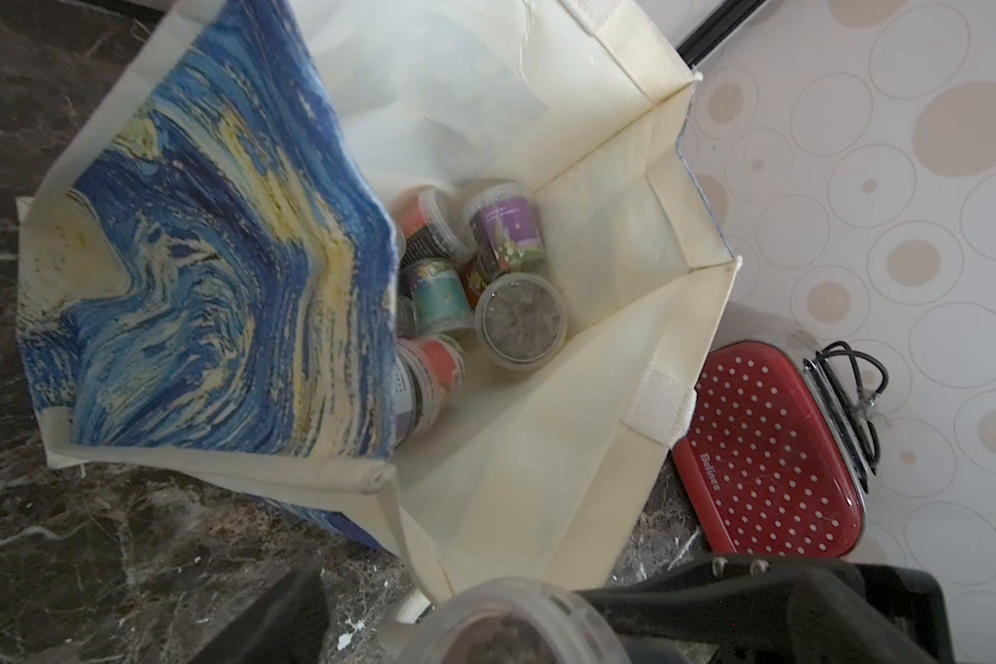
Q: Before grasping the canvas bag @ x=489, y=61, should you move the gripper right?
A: no
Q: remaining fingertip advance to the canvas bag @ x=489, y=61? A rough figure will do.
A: Roughly 32 cm ahead of the tips.
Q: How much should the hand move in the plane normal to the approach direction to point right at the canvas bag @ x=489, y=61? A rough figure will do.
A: You'd move 5 cm to the left and 9 cm up.
